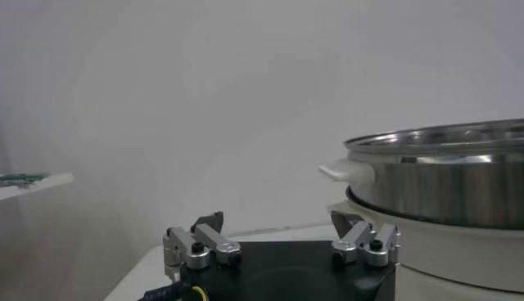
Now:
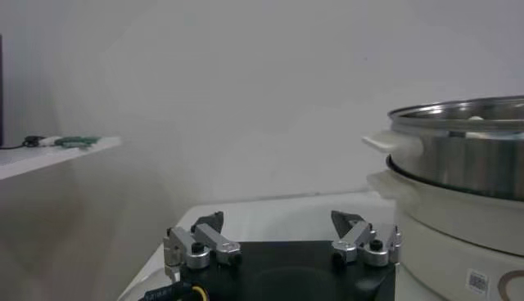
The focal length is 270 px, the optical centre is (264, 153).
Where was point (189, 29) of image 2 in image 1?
[152, 63]
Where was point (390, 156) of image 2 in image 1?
[349, 187]
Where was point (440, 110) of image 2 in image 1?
[394, 139]
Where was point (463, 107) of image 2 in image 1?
[415, 136]
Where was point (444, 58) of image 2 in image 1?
[401, 90]
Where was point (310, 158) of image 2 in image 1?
[278, 190]
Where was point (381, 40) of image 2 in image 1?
[340, 73]
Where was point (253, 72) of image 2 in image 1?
[217, 104]
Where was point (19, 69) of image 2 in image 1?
out of view
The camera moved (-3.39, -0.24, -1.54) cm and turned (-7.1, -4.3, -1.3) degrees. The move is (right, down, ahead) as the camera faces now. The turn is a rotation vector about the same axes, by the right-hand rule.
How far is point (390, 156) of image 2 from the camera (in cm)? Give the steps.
Same point in image 1: (349, 187)
Lens distortion: small
With the camera's turn undone = (349, 187) rotated by (7.1, 4.3, 1.3) degrees = (371, 156)
Parallax in x = 371 − 390 = -19 px
Pixels from centre = 371 − 264 = 107 px
Depth = (focal length × move right − pixels from centre × move ahead) / parallax = (270 × (-3.39) − 107 × (-1.54)) / (-19) = (-915.3 − (-164.78)) / (-19) = -750.52 / (-19) = 39.5 cm
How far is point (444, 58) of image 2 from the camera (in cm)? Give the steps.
Same point in image 1: (401, 90)
Lens distortion: small
With the camera's turn undone = (401, 90) rotated by (7.1, 4.3, 1.3) degrees = (435, 53)
Parallax in x = 435 − 444 = -9 px, too small to triangulate
Depth by eye ≈ 61.4 cm
